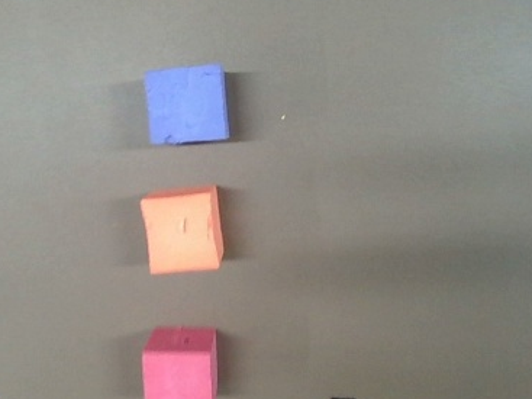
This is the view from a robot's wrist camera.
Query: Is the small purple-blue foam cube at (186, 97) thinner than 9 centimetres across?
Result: Yes
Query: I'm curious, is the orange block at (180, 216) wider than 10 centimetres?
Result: No
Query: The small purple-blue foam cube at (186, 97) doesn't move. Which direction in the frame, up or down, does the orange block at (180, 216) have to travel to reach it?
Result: Up
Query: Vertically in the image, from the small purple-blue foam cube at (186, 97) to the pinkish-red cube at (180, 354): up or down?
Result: Down
